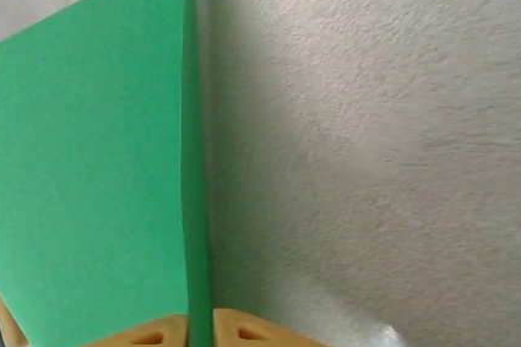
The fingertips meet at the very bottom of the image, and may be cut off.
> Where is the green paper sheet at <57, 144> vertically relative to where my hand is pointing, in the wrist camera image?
0.026 m up
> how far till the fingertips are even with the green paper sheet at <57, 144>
0.031 m
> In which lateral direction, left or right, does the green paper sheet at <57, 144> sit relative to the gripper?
left
